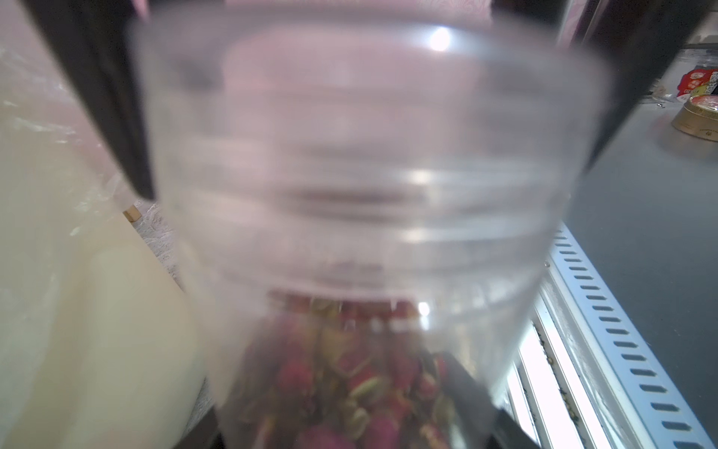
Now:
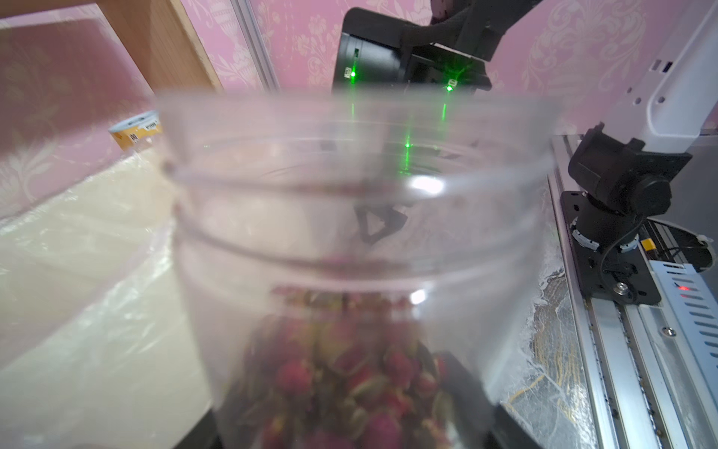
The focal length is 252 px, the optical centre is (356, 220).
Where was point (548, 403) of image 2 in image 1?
hidden
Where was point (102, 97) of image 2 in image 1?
out of view
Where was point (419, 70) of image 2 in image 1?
out of view
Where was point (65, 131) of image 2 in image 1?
out of view
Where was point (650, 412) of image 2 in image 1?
[541, 342]
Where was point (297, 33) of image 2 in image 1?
out of view
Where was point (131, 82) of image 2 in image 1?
out of view
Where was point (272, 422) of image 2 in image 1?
on the gripper
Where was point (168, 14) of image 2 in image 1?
out of view
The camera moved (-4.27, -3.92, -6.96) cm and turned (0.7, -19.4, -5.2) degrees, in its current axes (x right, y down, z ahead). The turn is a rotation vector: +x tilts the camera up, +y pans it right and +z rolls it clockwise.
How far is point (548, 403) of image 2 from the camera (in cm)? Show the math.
Same point in image 1: hidden, so can't triangulate
Estimated depth ~ 25.3 cm
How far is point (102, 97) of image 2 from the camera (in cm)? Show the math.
Same point in image 1: out of view, so can't triangulate
Estimated depth ~ 45.6 cm
